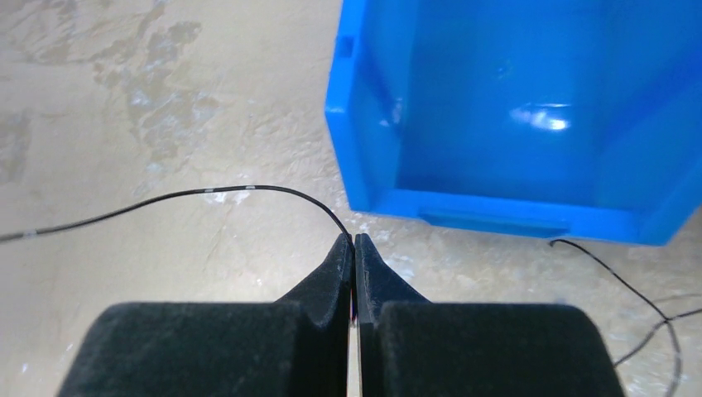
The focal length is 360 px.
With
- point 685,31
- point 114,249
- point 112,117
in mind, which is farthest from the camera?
point 112,117

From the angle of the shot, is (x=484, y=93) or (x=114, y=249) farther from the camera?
(x=114, y=249)

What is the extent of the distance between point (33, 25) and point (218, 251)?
35.6 cm

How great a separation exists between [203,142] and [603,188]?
0.972 ft

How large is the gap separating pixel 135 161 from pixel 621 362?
1.297 feet

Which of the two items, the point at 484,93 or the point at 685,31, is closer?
the point at 685,31

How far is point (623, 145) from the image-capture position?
187 mm

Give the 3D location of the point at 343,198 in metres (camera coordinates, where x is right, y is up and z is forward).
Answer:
(-0.010, 0.005, 0.265)

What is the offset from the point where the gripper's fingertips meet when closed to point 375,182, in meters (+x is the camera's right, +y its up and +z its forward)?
(0.011, 0.027, 0.052)

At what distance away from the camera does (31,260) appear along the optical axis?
0.34 m

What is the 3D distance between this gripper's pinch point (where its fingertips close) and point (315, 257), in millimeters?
120

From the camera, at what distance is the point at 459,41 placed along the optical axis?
0.26 metres

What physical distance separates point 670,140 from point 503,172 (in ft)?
0.31

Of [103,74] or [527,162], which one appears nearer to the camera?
[527,162]

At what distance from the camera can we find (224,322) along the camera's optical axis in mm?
33

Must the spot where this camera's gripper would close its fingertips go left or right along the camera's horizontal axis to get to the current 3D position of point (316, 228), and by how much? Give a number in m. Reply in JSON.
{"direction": "left", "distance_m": 0.029}

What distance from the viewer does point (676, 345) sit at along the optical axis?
0.652ft

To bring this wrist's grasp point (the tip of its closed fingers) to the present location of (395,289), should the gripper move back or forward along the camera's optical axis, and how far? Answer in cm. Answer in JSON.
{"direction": "back", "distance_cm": 6.3}

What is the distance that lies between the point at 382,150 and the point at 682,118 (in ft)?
0.44

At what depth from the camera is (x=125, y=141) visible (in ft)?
1.08

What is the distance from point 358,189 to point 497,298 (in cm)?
11.7

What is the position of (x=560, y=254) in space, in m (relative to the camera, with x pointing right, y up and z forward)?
(0.126, -0.031, 0.221)

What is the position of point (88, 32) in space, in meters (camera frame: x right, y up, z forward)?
(-0.278, 0.178, 0.367)

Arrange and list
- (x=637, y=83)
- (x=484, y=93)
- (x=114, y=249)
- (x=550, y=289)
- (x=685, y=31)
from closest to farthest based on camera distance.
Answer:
(x=685, y=31), (x=637, y=83), (x=550, y=289), (x=484, y=93), (x=114, y=249)

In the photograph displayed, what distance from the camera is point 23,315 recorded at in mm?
332

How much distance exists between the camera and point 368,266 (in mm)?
104

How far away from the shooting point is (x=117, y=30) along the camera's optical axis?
1.169ft
